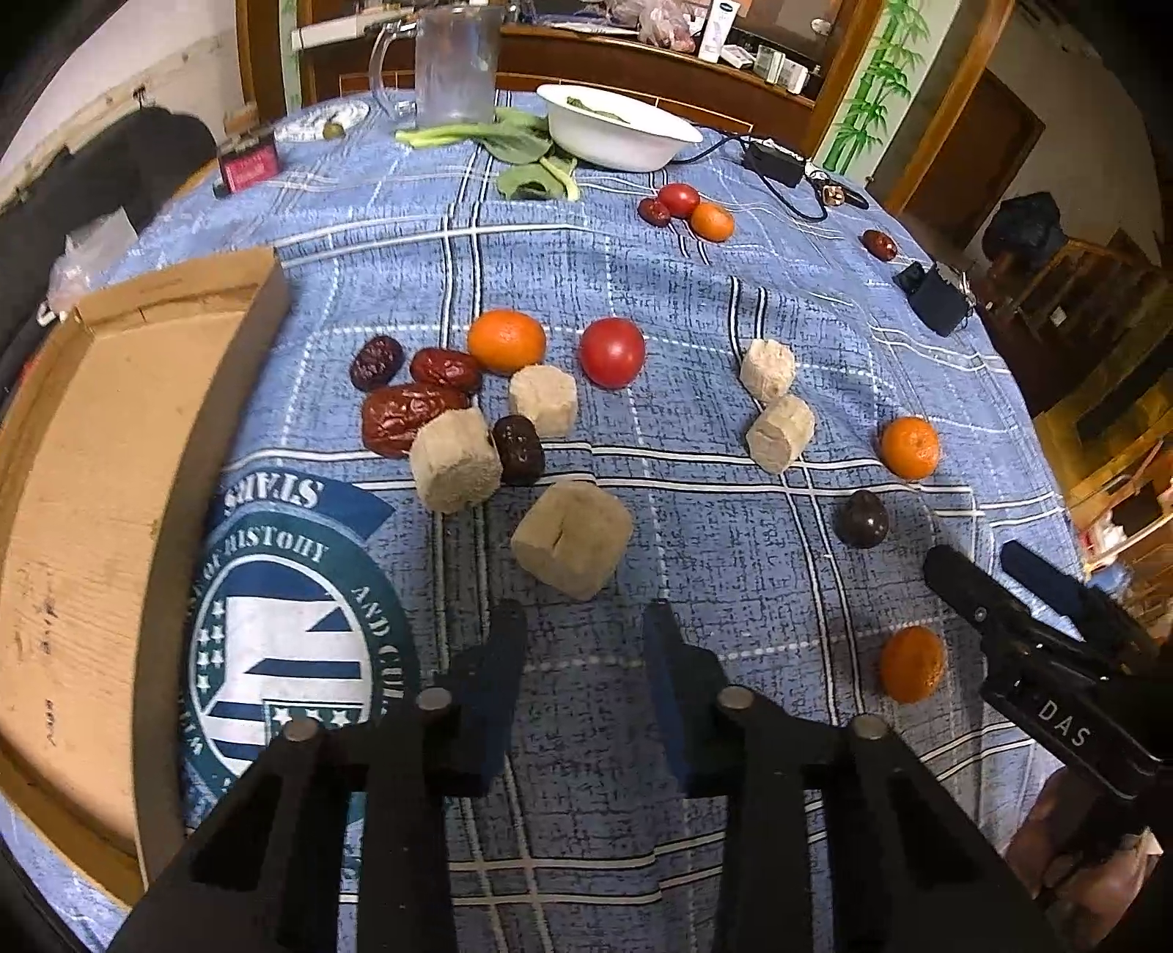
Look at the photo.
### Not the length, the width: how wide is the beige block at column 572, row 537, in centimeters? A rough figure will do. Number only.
3

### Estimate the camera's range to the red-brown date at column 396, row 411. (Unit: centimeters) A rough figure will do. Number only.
15

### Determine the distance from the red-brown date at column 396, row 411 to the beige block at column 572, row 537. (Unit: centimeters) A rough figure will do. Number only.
8

